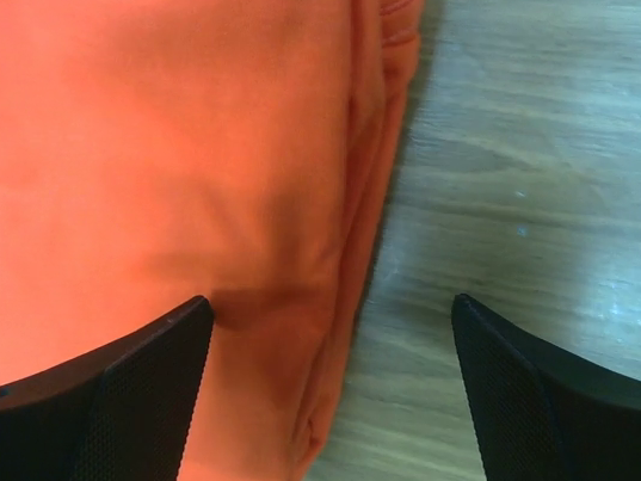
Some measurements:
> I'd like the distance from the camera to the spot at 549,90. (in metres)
0.122 m
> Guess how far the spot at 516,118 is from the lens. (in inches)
5.0 in
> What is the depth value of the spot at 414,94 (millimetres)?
136 mm
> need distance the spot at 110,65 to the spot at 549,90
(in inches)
4.9 in
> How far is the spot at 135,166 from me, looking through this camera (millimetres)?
149 mm
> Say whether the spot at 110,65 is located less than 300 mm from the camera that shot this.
yep
